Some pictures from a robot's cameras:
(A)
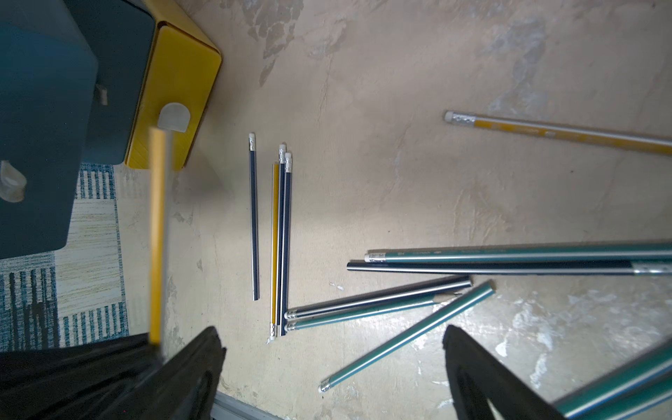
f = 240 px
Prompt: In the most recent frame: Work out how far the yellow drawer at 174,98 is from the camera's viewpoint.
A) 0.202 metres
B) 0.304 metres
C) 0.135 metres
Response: B) 0.304 metres

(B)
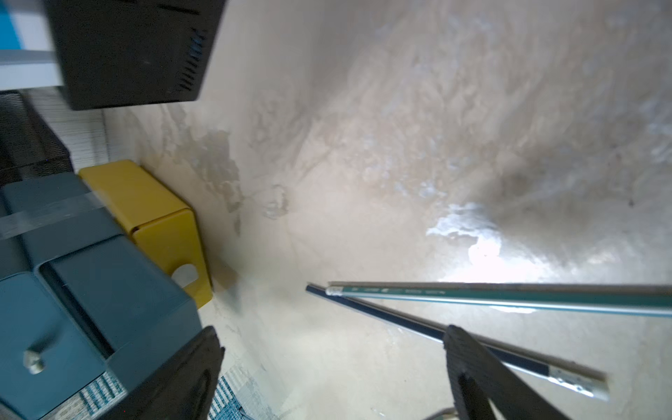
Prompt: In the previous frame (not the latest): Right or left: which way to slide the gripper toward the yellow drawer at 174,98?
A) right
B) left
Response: B) left

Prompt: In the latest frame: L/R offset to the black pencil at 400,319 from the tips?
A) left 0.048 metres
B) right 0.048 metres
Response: B) right 0.048 metres

